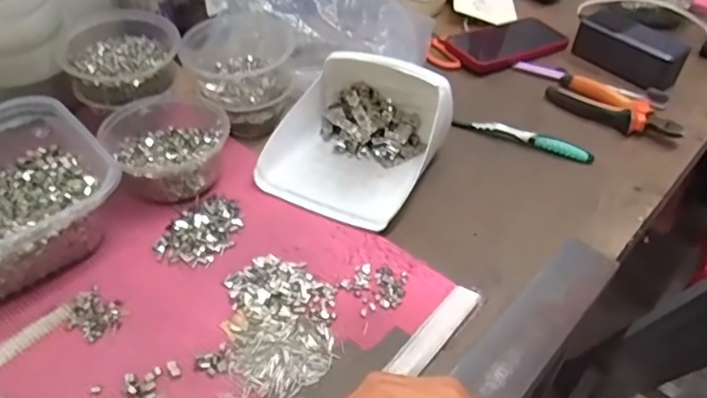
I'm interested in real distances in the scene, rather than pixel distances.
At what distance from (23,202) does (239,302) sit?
0.219 metres

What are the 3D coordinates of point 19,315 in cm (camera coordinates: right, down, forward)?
(-26.1, 9.1, 44.4)

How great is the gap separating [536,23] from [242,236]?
563 mm

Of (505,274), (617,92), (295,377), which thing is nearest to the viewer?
(295,377)

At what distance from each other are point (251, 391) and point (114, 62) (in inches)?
14.23

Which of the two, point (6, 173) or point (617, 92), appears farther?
point (617, 92)

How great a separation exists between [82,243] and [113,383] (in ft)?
0.402

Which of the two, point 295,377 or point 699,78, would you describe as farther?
point 699,78

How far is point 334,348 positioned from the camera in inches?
16.80

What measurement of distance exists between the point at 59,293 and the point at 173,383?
0.134 m

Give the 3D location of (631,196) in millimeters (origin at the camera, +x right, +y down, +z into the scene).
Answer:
(279, -2, 570)

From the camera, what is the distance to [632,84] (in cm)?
70.3

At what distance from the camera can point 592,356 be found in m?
1.069

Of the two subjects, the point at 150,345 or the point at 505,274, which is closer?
the point at 150,345

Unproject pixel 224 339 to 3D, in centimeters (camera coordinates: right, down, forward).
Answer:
(-9.7, 10.6, 42.9)

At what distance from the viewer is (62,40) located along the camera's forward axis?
585 millimetres

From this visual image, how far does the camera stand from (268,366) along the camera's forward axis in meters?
0.414

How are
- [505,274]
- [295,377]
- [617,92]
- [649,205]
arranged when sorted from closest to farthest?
[295,377]
[505,274]
[649,205]
[617,92]

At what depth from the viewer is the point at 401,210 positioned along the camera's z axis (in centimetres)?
52.7

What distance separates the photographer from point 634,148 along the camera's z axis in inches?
24.66

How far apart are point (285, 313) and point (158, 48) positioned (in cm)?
32.7

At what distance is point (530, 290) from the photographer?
0.484 metres

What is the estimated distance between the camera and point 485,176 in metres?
0.586
